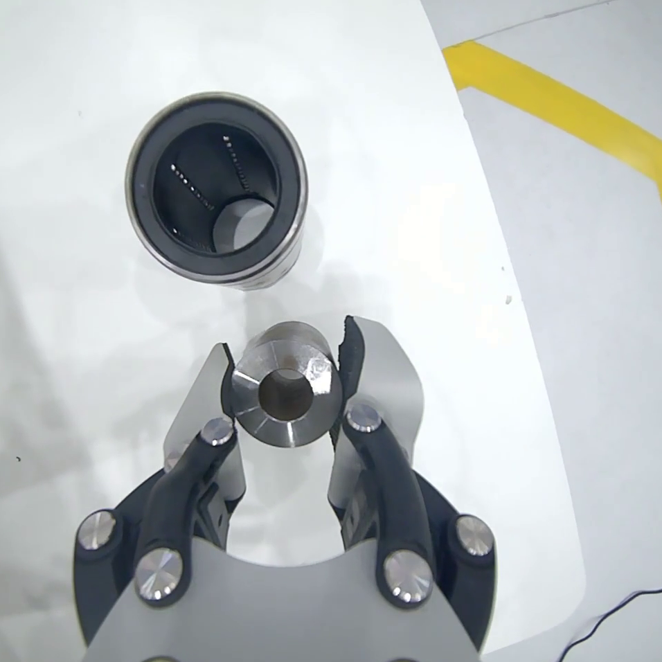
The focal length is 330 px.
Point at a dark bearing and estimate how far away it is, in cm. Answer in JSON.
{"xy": [215, 178], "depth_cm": 12.3}
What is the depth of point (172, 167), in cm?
9.7
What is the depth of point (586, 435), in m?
0.74
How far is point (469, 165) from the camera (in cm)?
14.8
